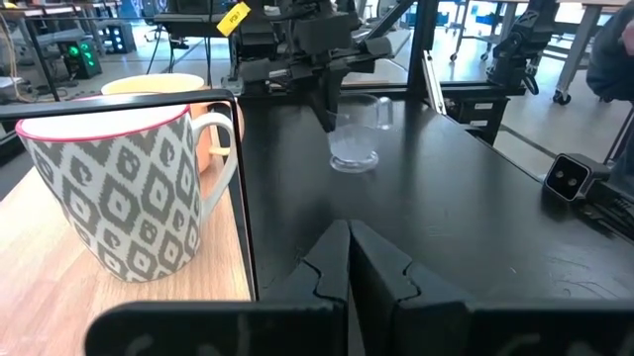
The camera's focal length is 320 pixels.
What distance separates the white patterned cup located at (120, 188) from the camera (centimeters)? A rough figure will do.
17 cm
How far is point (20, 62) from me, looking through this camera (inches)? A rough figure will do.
136 in
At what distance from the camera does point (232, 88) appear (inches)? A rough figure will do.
28 in
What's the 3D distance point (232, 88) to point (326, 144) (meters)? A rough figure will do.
0.33 m
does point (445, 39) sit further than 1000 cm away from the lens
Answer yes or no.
No
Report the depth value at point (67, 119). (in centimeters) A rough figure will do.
17 cm
